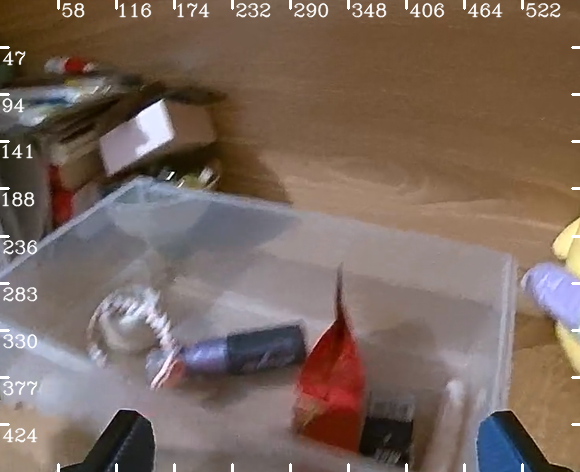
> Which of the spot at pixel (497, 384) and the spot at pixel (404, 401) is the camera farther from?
The spot at pixel (404, 401)
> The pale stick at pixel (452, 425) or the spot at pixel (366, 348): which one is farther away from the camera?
The spot at pixel (366, 348)
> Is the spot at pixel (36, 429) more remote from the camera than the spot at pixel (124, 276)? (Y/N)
N
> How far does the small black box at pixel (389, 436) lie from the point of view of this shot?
0.228 metres
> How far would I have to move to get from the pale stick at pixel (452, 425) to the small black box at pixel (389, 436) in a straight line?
0.039 metres
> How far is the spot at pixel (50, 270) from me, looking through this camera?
0.268 metres
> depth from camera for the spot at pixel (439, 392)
0.261 metres
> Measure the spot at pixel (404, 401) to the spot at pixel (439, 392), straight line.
0.024 metres
